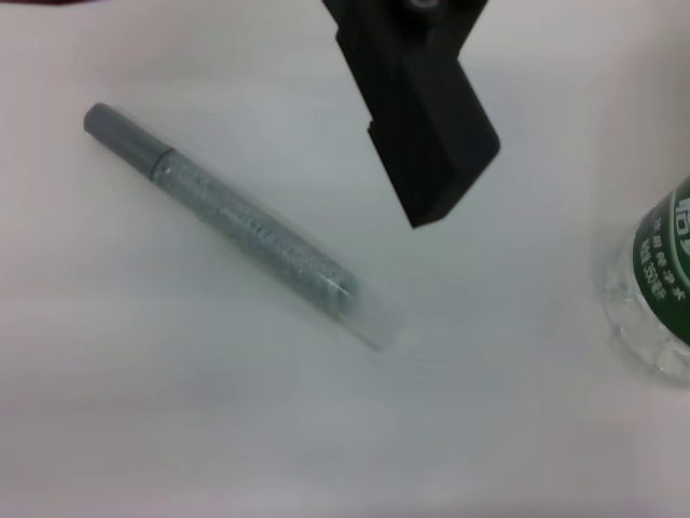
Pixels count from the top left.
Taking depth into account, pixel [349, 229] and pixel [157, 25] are 12 centimetres apart.
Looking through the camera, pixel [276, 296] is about 22 centimetres away.
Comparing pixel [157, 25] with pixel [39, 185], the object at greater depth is pixel [157, 25].
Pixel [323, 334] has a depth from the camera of 21 centimetres.
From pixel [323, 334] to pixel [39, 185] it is 11 centimetres.
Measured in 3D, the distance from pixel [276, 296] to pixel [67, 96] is 11 centimetres.
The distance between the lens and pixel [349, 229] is 23 centimetres.
